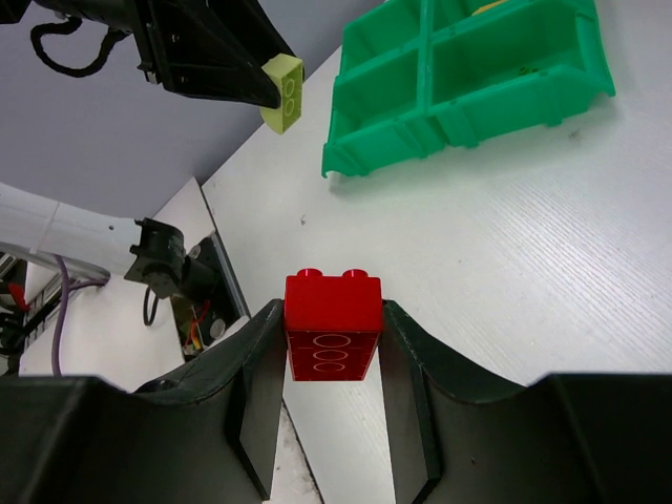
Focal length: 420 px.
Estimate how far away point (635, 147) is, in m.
0.394
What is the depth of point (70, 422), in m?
0.033
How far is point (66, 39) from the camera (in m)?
0.611
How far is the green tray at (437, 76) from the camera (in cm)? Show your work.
Actual size ≈ 32.2 cm
Edges: (333, 98), (598, 31)
Apparent size = √((598 − 333)² + (98 − 31)²) = 273 px
Distance from the camera = focal length × actual size ÷ apparent size = 420 × 32.2 ÷ 273 = 49.5 cm
